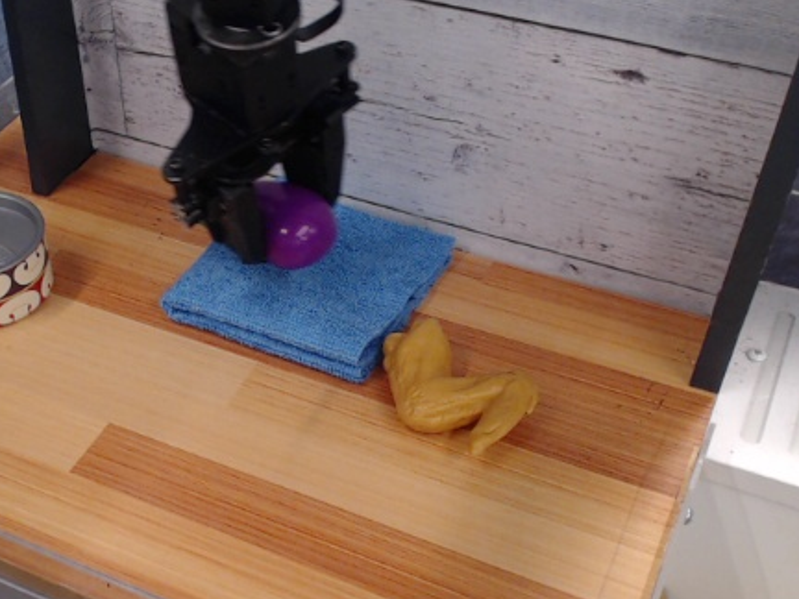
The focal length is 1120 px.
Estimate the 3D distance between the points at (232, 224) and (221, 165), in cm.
2.5
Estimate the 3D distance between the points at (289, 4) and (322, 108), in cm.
6.1
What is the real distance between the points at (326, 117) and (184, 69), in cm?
6.3
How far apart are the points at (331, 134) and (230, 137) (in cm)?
5.2
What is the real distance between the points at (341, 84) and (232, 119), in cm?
6.0
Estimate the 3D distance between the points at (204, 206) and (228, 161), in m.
0.023
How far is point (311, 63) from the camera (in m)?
0.470
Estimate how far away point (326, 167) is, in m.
0.491
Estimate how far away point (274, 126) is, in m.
0.450
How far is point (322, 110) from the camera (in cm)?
47.4
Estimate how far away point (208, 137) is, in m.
0.449
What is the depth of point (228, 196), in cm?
45.3
